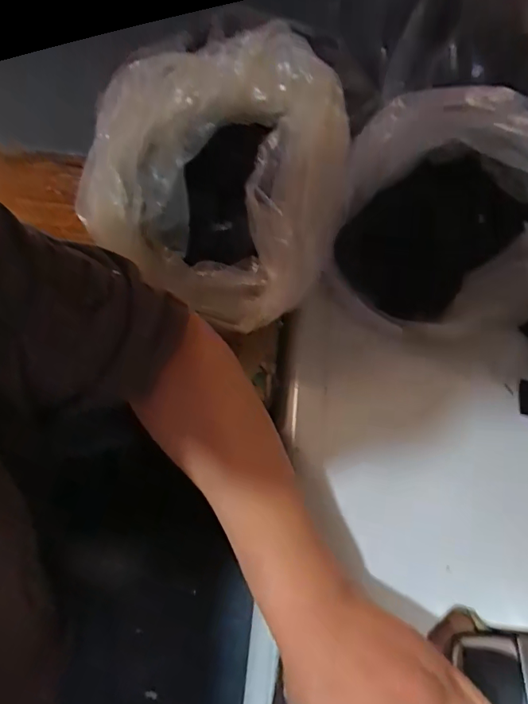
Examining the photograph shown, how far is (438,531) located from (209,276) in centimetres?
35.5

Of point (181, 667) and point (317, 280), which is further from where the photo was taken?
point (317, 280)

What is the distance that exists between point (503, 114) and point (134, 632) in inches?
22.65

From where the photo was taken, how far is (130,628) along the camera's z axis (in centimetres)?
41.6

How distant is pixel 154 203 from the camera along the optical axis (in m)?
0.492

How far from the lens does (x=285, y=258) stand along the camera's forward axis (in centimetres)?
46.0

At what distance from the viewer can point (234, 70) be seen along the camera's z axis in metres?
0.477

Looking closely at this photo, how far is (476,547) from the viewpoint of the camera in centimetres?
52.1

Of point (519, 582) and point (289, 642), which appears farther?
point (519, 582)

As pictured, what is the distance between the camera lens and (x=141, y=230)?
18.50 inches

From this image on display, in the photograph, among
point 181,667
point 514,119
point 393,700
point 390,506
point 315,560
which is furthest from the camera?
point 390,506

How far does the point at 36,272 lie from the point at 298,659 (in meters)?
0.271

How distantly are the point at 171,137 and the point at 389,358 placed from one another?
0.299 metres

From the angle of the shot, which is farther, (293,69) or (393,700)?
(293,69)

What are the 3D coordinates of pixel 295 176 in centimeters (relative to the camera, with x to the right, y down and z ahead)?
(2.7, -14.9, 43.0)

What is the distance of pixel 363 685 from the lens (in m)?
0.286

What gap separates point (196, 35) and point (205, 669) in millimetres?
619

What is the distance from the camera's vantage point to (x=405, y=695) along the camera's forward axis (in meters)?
0.282

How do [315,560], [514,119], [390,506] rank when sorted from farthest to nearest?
1. [390,506]
2. [514,119]
3. [315,560]

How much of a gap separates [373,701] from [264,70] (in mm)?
483

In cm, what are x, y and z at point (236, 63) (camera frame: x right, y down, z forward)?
(-2.5, -26.9, 46.9)

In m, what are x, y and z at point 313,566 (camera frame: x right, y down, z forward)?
(0.032, 0.137, 0.321)

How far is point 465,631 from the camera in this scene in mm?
351
